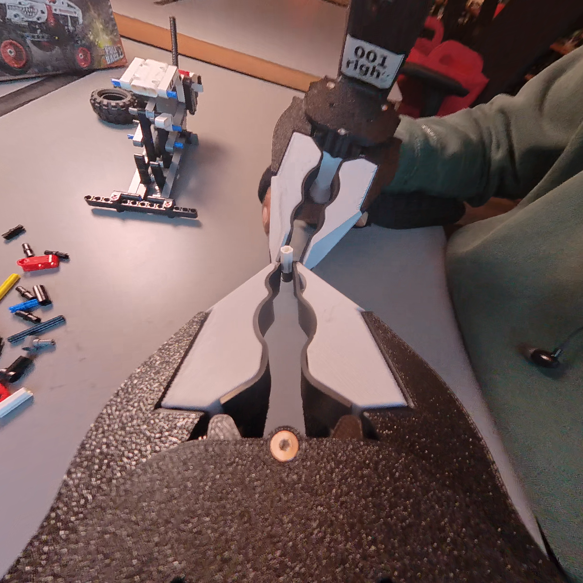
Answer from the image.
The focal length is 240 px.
Can you measure the surface at (109, 284) to the small white sleeve seen at (286, 257) (cm)? A rough figure will do. -> approx 16 cm
How far do you reckon the surface at (291, 395) is from the surface at (562, 141) (cm)? A rough figure will do. -> About 38 cm, straight-line.
Q: distance between the surface at (465, 226) and the surface at (509, 287) (cm)? A rough figure will do. -> Around 11 cm, point to point.
what depth is the small white sleeve seen at (286, 257) at
Report lengths in cm. A rough figure will do. -> The small white sleeve seen at (286, 257) sits about 14 cm away.
What is the depth value of the surface at (465, 226) (cm)? A rough figure will do. -> Close to 30 cm.
Ranking the surface at (562, 141) and the surface at (109, 284) by distance from the camera, which comes out farther? -> The surface at (562, 141) sits farther back.
Which has the larger depth value, the surface at (291, 395) or the surface at (430, 357)? -> The surface at (430, 357) is more distant.
